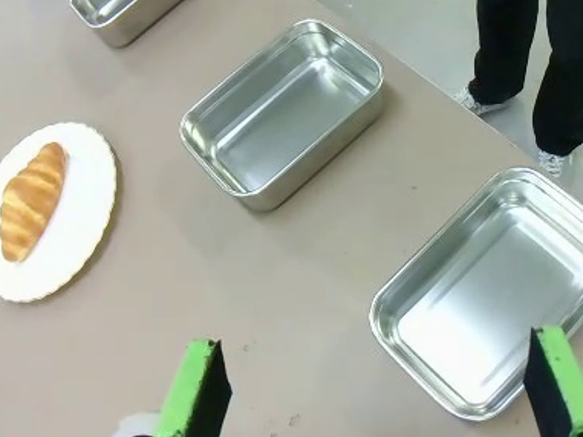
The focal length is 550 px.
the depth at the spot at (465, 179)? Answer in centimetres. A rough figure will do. Approximately 48 cm.
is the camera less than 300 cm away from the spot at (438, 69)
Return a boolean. true
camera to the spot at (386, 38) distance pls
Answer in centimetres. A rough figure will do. The camera is 170 cm from the spot at (386, 38).
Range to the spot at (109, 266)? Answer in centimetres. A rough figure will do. It's roughly 56 cm from the lens.
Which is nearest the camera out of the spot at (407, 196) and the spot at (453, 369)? It's the spot at (453, 369).
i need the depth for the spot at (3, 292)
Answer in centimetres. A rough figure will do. Roughly 57 cm from the viewpoint.
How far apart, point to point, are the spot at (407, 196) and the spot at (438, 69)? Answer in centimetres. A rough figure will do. Best guess: 124 cm.
